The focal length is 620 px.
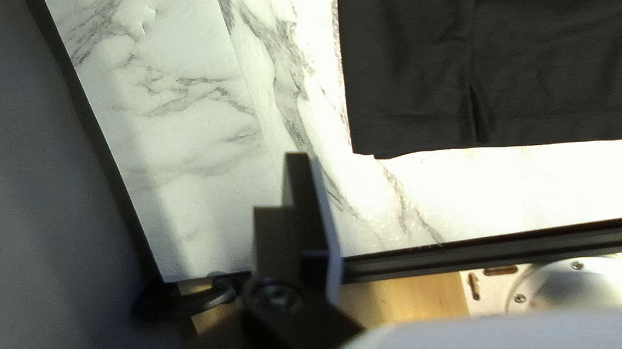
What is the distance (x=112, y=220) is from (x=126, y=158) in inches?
2.95

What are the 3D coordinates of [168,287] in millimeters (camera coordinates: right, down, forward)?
(-150, 120, 655)

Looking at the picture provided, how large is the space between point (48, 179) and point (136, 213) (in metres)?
0.103

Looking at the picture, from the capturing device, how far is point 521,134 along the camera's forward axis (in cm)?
52.3

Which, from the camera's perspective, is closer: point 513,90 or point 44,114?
point 513,90

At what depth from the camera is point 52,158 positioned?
560 millimetres

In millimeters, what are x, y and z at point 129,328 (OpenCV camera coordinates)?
(-186, 159, 632)

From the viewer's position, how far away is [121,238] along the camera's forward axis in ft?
2.084

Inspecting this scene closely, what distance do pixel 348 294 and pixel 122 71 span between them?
29.7cm

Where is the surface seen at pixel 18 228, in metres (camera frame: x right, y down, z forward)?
(-0.245, 0.045, 0.505)

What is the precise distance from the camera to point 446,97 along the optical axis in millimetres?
516

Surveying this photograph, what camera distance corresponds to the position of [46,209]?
0.541 meters

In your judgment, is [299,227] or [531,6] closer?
[299,227]

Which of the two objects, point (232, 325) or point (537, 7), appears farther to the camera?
point (537, 7)

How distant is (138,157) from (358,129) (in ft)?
0.703

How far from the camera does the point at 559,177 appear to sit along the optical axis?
53.7 centimetres

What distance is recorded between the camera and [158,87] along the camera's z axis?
562 mm

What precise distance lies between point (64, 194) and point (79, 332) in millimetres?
128

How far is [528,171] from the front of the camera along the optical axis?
53.9 centimetres

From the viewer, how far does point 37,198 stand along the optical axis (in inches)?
21.02

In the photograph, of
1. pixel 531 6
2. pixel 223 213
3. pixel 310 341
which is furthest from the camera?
pixel 223 213

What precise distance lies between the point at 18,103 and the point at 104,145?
0.308ft

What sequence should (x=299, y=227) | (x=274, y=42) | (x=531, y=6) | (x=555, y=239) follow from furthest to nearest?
(x=555, y=239) > (x=274, y=42) > (x=531, y=6) > (x=299, y=227)
